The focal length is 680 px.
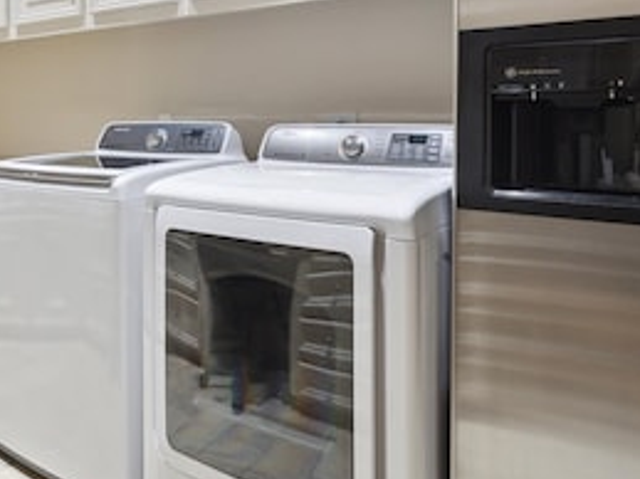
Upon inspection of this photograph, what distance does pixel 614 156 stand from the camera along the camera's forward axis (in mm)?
1496

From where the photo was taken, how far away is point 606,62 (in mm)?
1405

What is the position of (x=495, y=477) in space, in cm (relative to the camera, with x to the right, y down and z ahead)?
(32, 46, 159)

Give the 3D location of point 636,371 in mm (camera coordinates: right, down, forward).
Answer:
(525, 212, 1443)

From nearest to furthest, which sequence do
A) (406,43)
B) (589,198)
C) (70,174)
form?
(589,198) < (70,174) < (406,43)

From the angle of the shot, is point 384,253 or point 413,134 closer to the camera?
point 384,253

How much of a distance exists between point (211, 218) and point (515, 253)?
0.66m

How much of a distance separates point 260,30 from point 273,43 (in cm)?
7

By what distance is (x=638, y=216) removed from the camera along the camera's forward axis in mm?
1396

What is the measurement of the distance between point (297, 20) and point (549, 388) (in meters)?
1.48

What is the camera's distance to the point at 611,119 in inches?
58.7

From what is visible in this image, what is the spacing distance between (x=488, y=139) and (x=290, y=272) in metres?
0.51

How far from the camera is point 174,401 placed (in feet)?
6.04

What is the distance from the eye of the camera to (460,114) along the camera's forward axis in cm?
151

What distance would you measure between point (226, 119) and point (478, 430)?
148cm

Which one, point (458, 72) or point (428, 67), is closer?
point (458, 72)

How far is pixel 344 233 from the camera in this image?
1517 millimetres

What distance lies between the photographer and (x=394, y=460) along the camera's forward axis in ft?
5.19

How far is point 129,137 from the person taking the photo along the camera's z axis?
258 centimetres

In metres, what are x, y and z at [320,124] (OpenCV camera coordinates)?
(-0.01, -0.38, 2.25)

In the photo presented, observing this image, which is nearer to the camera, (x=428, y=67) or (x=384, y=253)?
(x=384, y=253)

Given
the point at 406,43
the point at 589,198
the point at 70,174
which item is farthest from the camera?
the point at 406,43

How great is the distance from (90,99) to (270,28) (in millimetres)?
1014
